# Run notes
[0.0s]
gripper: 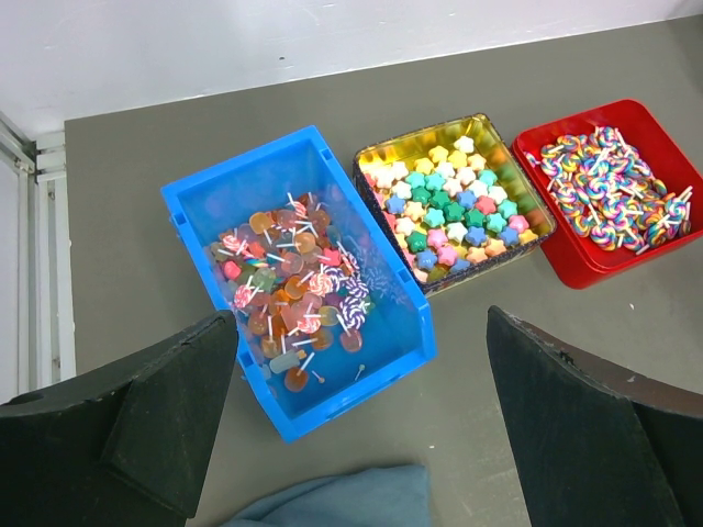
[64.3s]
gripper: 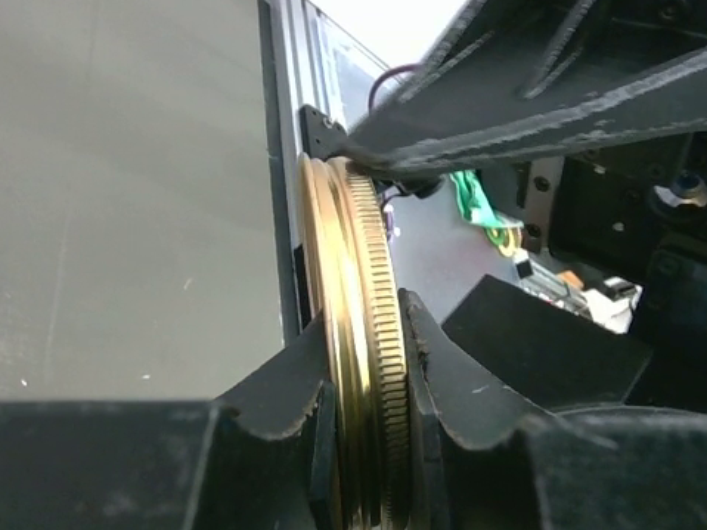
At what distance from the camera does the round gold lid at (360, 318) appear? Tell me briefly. Depth: 93 millimeters.
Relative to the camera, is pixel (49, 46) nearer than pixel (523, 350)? nope
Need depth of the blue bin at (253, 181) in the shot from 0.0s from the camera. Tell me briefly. The camera is 413 millimeters from the blue bin at (253, 181) in the shot from 0.0s.
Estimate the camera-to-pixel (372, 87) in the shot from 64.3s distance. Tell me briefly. About 797 millimeters from the camera.
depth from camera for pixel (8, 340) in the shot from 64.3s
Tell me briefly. It's about 310 millimeters away.
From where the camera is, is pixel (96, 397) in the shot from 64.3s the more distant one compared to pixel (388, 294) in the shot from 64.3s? yep
